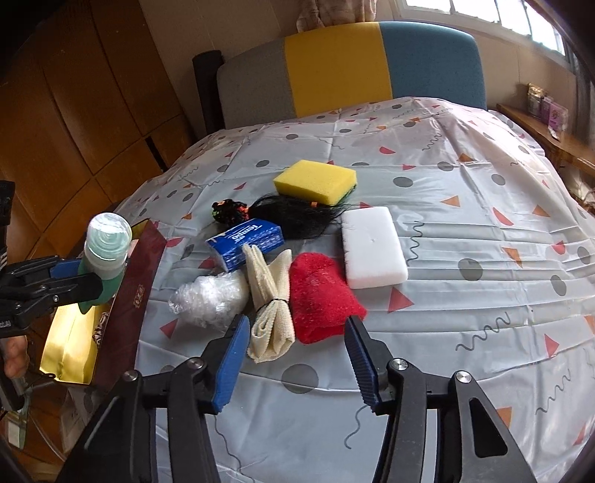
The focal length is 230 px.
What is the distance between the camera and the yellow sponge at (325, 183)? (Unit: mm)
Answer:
285 millimetres or so.
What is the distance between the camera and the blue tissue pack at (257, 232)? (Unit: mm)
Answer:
245 millimetres or so.
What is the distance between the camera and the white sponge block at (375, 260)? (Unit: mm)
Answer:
203 millimetres or so.
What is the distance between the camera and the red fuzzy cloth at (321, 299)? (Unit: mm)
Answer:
174 millimetres or so.
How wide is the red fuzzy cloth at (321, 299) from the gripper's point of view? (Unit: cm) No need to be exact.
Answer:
Roughly 5 centimetres.
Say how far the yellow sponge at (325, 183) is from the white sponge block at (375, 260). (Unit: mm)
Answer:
Roughly 134 millimetres.
